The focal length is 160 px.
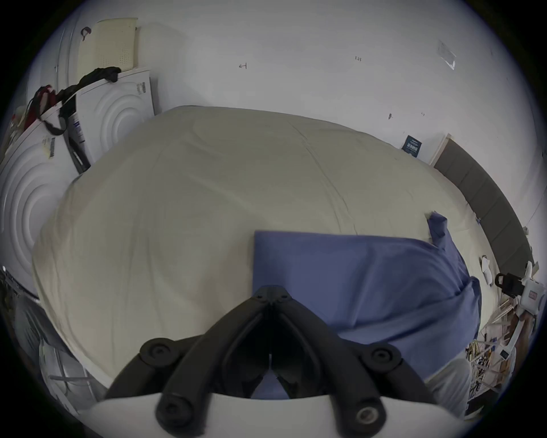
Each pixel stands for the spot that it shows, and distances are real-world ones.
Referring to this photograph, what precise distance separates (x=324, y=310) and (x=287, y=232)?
0.421ft

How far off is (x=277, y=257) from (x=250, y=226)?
2.60 inches

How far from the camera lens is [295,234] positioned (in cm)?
25.1

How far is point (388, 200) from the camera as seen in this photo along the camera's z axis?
36.2 centimetres

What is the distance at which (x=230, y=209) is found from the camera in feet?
0.885

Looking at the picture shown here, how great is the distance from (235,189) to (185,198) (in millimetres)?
98

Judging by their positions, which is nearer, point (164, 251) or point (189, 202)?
point (164, 251)

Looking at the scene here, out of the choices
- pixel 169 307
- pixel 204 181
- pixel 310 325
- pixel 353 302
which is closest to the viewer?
pixel 310 325

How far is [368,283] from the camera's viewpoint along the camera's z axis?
21.1 cm

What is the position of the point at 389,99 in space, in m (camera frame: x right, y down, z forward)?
(0.744, -0.769, 0.664)

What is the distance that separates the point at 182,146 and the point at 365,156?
634mm

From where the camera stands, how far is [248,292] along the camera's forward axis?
0.618ft

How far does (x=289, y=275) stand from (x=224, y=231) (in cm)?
11.7

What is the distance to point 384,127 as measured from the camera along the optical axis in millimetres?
814

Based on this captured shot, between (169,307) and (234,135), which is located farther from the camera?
(234,135)

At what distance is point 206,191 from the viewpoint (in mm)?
291

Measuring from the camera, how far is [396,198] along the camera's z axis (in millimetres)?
376

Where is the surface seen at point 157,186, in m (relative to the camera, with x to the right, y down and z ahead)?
(-0.249, -0.071, 0.285)

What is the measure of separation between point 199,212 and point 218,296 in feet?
0.478

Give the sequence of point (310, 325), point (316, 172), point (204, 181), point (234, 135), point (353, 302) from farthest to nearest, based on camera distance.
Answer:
point (234, 135) → point (316, 172) → point (204, 181) → point (353, 302) → point (310, 325)

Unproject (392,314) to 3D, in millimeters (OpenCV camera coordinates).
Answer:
(183, 147, 177)

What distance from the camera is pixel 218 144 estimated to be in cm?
41.7
